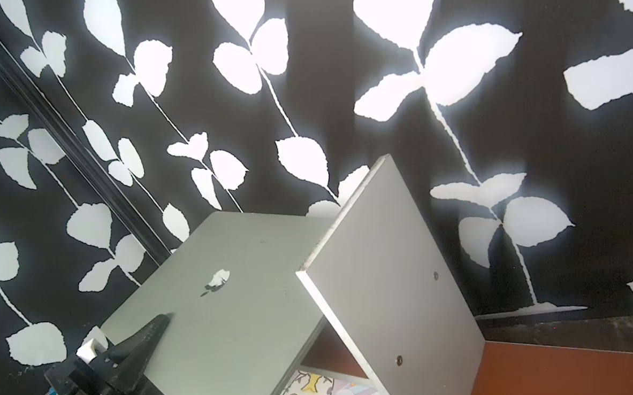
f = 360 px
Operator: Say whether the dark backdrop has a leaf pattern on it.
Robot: Yes, white leaves.
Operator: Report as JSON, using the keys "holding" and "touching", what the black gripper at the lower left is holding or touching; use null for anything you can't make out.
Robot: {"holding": null, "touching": null}
Operator: does the spot at x=231, y=318 exceed 0.4m in distance from the camera
Robot: No
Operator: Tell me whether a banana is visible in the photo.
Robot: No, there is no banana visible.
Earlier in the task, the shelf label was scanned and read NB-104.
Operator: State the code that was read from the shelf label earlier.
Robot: NB-104
